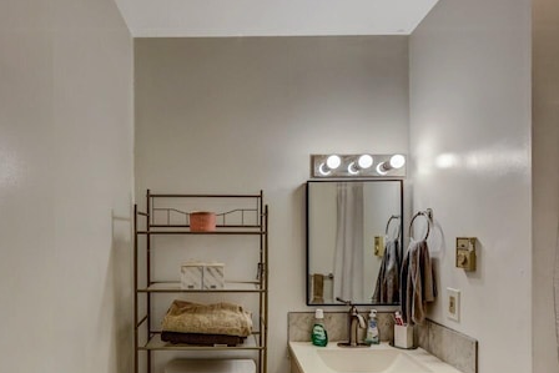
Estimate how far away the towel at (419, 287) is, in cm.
174.6
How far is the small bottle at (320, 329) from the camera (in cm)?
193.2
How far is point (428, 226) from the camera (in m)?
1.831
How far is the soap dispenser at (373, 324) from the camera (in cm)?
192.4
